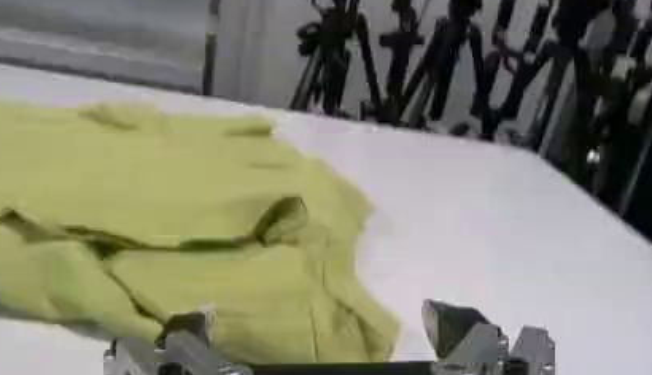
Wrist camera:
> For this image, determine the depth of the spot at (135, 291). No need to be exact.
25 cm
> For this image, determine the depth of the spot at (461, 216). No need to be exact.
43 cm
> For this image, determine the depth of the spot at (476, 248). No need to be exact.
38 cm
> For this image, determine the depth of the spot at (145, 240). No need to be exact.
29 cm
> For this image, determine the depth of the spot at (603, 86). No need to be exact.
112 cm
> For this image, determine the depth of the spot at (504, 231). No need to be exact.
42 cm
